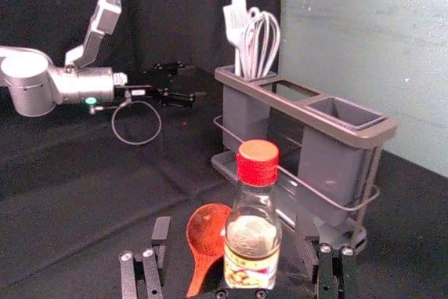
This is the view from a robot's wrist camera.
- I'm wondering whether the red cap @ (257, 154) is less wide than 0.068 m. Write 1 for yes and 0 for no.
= 1
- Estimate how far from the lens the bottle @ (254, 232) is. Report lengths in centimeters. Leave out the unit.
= 22.2
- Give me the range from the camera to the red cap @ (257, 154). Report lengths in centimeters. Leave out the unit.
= 21.9
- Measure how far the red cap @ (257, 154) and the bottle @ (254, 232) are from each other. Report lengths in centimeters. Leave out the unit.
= 5.7
